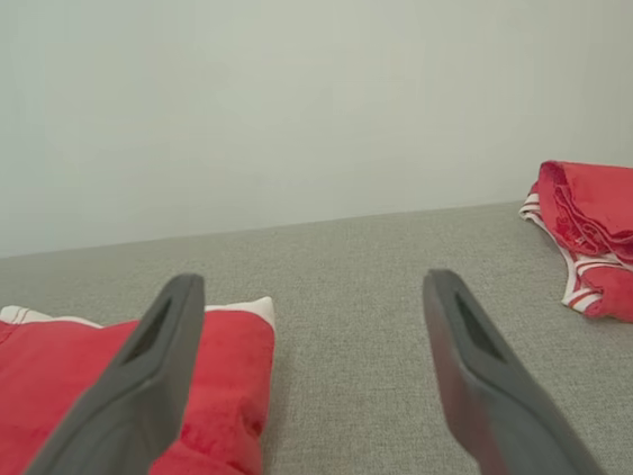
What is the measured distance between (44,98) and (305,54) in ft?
1.036

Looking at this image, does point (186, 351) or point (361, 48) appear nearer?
point (186, 351)

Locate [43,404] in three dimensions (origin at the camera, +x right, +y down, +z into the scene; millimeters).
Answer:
(-110, 67, 220)

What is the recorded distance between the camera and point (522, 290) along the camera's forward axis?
0.337 metres

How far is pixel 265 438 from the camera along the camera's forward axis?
25.7cm

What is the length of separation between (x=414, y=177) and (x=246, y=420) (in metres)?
0.485

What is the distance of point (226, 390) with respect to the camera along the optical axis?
22.0 centimetres

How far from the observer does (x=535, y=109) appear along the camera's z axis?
613 mm

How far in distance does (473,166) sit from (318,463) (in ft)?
1.581

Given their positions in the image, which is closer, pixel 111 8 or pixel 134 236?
pixel 111 8

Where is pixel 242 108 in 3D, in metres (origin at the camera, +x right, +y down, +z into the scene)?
(-0.084, -0.148, 0.648)

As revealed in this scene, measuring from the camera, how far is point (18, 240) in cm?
74.8

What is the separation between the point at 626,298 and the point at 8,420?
12.02 inches

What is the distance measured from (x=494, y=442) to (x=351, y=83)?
0.588 meters

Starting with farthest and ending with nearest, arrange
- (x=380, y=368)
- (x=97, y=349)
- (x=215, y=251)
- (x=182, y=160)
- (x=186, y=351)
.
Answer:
(x=182, y=160)
(x=215, y=251)
(x=380, y=368)
(x=97, y=349)
(x=186, y=351)

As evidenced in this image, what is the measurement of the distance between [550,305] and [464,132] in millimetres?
354

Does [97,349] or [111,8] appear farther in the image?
[111,8]

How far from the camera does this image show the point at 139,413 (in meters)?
0.079

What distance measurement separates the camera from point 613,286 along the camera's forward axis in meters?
0.297

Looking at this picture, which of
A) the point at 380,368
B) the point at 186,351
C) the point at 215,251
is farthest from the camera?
the point at 215,251

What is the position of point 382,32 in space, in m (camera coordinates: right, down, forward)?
(0.072, -0.219, 0.601)

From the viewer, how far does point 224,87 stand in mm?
641

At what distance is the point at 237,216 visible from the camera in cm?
70.1
